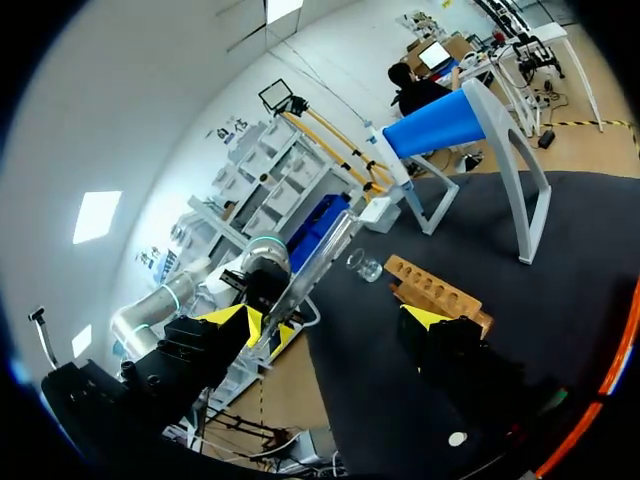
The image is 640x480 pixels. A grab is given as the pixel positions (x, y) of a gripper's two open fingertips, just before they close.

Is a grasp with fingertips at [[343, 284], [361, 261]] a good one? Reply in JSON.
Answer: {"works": false, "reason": "finger_hits_object"}

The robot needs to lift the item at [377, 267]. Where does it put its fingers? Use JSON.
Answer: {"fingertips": [[353, 275], [371, 252]]}

